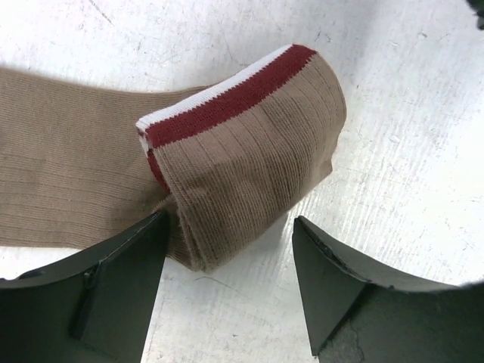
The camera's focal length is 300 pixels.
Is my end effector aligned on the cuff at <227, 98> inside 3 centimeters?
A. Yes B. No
B
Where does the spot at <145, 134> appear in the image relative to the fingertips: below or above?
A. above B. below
A
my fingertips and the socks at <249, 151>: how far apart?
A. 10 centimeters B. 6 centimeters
B
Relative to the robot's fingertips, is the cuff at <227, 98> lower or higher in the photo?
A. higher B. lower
A
